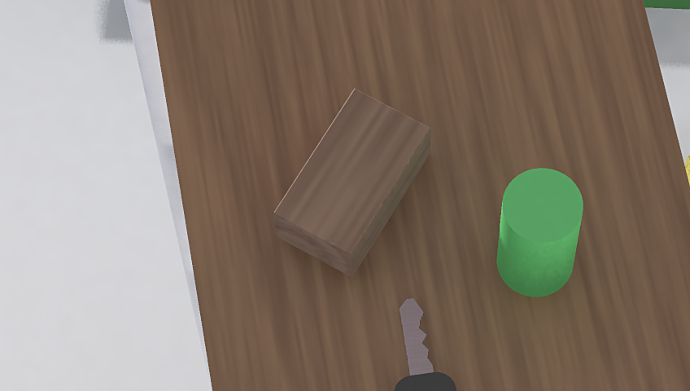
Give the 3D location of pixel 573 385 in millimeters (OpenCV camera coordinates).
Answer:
(79, 66, 836)

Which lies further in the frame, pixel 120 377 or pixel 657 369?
pixel 120 377

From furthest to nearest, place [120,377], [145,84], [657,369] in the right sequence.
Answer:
[120,377], [145,84], [657,369]

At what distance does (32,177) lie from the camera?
153.2 centimetres

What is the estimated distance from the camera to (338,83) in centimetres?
88.4

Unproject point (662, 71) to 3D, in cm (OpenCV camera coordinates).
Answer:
(20.4, -8.0, 155.2)

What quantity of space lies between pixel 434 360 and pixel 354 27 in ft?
0.438

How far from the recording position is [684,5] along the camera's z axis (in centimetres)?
144.0

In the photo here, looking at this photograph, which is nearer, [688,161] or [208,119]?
[208,119]

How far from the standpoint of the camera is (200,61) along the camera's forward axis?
88.9 centimetres

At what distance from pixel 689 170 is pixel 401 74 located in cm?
64.2

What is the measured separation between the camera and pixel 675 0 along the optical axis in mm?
1435

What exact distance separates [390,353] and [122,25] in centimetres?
76.8

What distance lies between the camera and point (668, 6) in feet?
4.735

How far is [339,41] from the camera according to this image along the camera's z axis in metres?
0.891

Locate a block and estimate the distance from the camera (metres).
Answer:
[352,182], 0.844 metres

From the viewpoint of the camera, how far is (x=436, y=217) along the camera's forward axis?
0.862m

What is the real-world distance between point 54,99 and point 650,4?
1.277 ft
